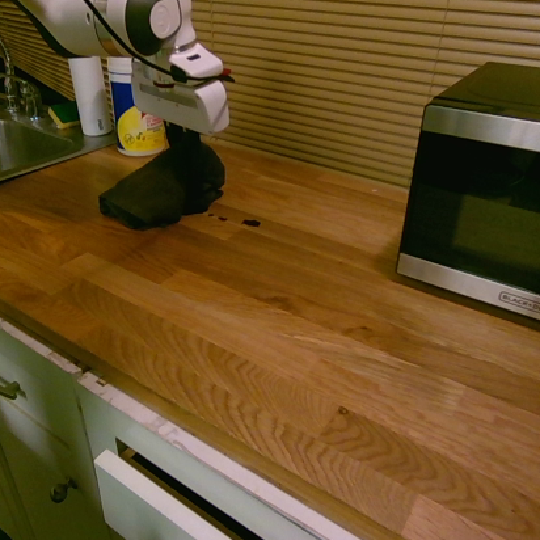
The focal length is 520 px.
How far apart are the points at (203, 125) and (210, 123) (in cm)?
2.0
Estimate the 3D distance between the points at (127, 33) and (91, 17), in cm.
5.2
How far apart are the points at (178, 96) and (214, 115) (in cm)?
7.8
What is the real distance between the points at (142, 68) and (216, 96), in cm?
16.2
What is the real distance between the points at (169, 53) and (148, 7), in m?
0.107
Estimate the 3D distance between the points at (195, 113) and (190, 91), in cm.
3.9
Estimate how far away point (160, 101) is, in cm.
81.4
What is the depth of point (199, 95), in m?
0.721
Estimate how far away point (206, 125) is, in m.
0.754
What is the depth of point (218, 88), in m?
0.733
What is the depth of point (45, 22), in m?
0.650
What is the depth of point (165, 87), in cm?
76.5
